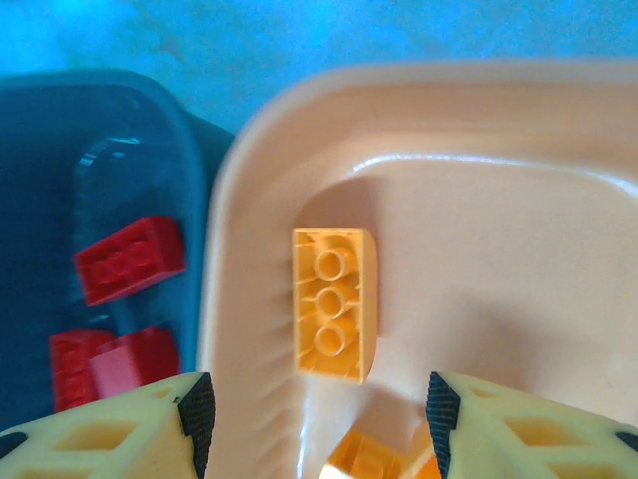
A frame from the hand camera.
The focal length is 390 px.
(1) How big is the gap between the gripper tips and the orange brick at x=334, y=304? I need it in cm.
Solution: 7.7 centimetres
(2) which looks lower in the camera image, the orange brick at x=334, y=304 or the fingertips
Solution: the fingertips
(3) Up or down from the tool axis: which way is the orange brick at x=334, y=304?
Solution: down
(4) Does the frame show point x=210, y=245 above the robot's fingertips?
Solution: yes
